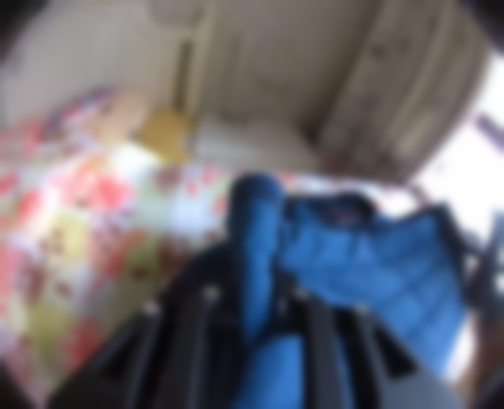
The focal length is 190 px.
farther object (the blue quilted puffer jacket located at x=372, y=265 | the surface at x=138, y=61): surface at x=138, y=61
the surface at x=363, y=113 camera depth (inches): 26.0
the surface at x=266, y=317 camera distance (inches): 2.9
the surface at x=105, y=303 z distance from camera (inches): 5.5
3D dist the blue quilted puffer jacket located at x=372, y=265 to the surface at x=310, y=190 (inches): 7.3
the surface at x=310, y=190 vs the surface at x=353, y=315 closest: surface at x=353, y=315
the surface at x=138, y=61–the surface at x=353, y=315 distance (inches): 40.5
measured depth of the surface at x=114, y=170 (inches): 9.3
